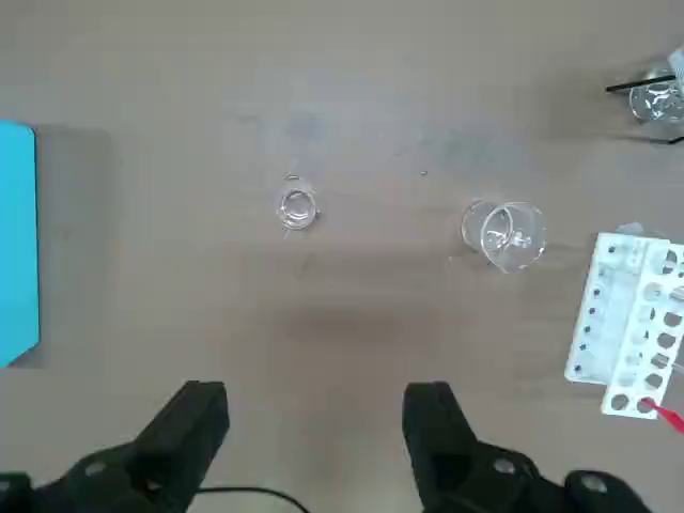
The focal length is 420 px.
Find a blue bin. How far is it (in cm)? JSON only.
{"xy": [17, 241], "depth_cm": 52.2}
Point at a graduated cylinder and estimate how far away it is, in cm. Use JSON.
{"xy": [656, 98], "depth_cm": 52.1}
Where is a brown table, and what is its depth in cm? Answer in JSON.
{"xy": [353, 96], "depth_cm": 52.9}
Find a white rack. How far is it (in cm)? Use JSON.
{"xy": [632, 326], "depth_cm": 49.0}
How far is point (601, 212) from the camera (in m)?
0.561
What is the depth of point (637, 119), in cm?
53.7
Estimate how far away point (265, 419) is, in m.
0.616
